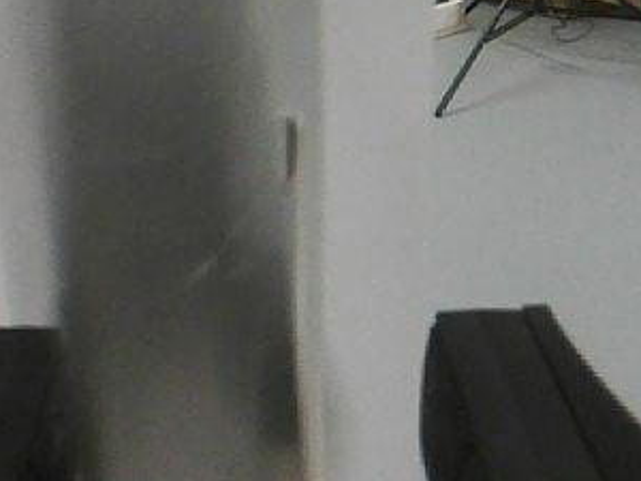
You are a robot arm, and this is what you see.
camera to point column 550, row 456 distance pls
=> About 0.091 meters.
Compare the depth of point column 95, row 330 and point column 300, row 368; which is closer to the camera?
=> Point column 95, row 330.
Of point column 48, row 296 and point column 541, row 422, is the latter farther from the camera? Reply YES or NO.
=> NO.
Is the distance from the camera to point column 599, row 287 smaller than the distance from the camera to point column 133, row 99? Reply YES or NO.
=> NO.
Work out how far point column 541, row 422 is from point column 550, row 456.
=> About 0.004 meters.
